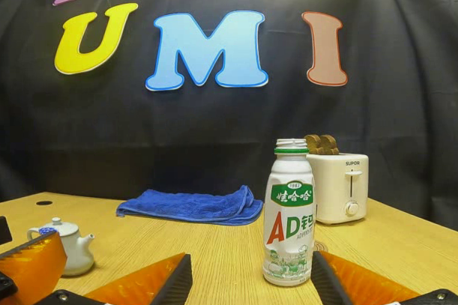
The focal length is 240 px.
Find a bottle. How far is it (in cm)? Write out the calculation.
Location: (291, 207)
Endpoints: (264, 211), (314, 213)
Size in pixels = sqrt((314 - 264)^2 + (213 - 211)^2) = 50 px
Actual size ≈ 5.3 cm
Distance from the camera = focal length * actual size / size in pixels = 240 * 5.3 / 50 = 25.4 cm
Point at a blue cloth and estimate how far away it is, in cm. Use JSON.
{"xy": [234, 209], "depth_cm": 52.1}
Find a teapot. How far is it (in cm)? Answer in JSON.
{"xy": [74, 243], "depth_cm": 22.3}
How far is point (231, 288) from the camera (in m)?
0.239
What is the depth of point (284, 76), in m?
0.672
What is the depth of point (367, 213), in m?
0.535
